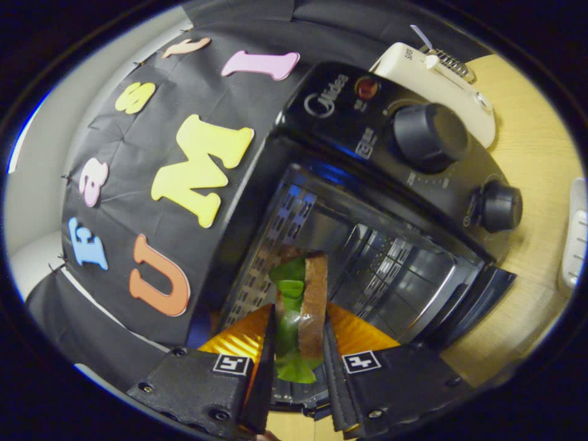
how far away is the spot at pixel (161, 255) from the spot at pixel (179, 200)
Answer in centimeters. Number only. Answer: 21.8
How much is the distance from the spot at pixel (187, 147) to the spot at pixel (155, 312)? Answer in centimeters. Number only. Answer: 65.2
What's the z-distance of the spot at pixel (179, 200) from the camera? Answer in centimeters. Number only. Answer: 54.4
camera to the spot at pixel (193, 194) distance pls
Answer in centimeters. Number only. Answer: 54.2
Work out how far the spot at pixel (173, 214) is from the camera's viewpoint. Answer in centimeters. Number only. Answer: 54.4
